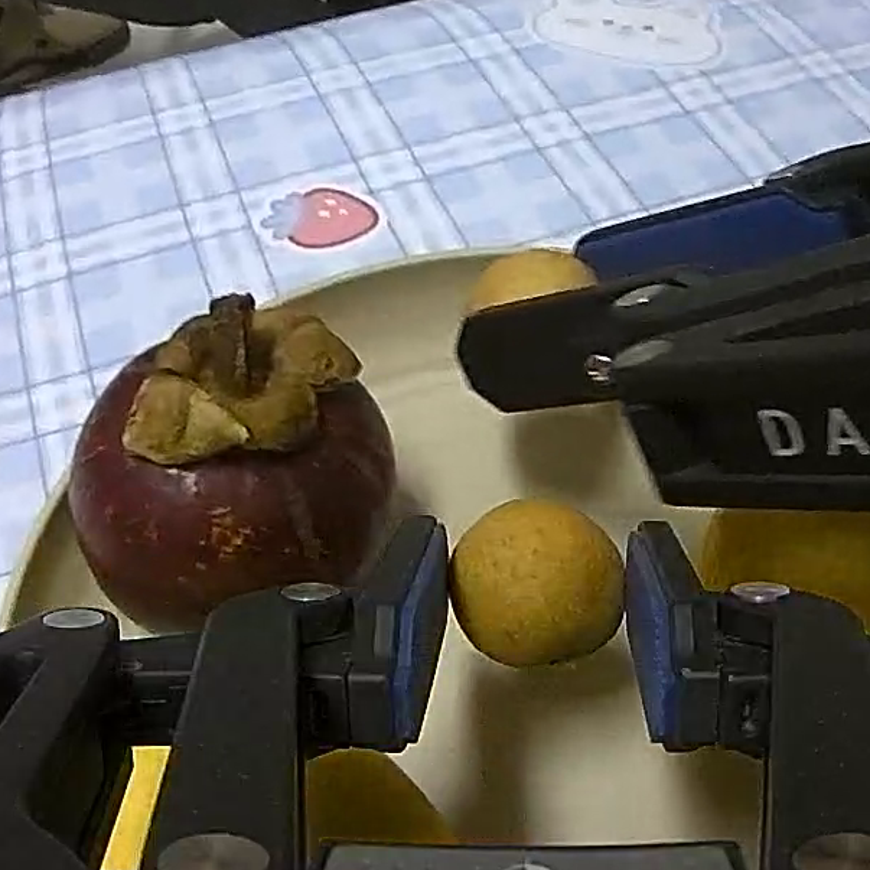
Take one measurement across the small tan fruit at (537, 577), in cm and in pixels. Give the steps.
Actual size ≈ 2.3 cm
Edges: (537, 498), (537, 667)
Size in the image = 667 - 498 = 169 px
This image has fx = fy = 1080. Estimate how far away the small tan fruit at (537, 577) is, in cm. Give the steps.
Depth = focal length × actual size / size in the image = 1080 × 2.3 / 169 = 14.7 cm
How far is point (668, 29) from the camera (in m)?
0.351
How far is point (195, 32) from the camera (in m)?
1.067
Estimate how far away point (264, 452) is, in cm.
15.9
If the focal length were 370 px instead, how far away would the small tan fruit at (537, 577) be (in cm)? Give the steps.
Depth = focal length × actual size / size in the image = 370 × 2.3 / 169 = 5.0 cm
